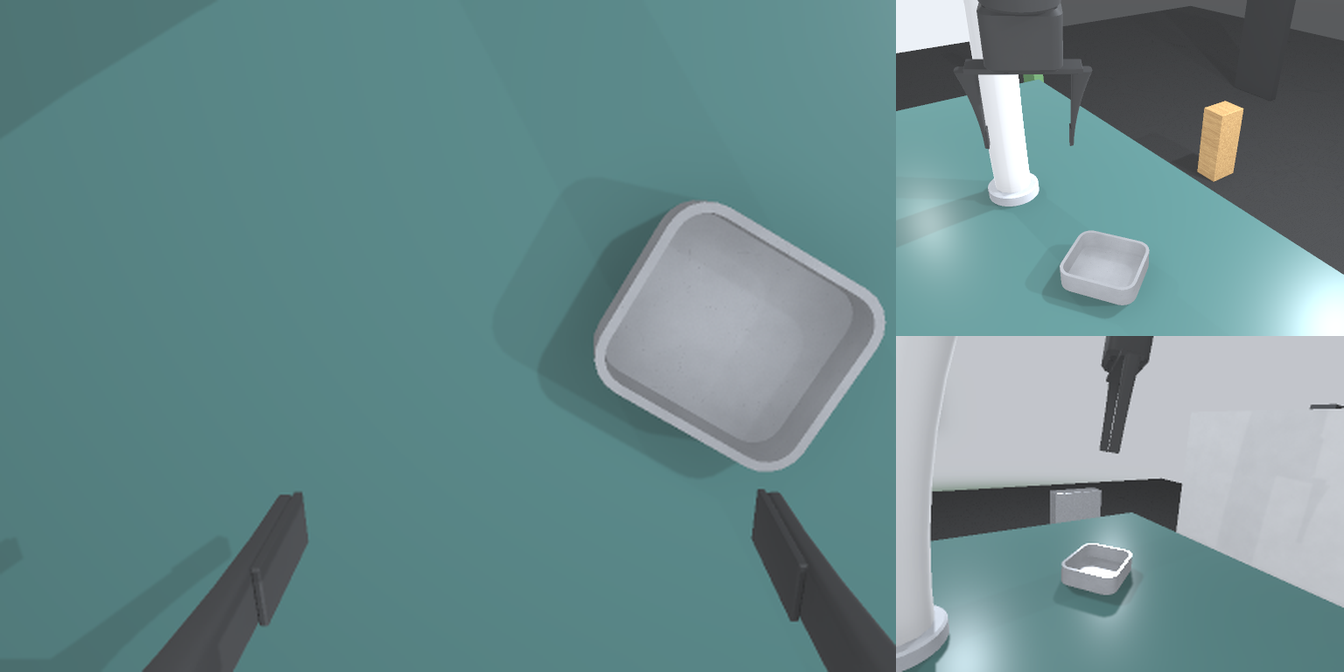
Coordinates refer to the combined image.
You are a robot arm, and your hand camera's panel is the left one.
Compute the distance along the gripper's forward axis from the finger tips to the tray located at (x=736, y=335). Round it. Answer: Approximately 20 centimetres.
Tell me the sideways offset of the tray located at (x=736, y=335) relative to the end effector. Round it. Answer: 10 centimetres right.
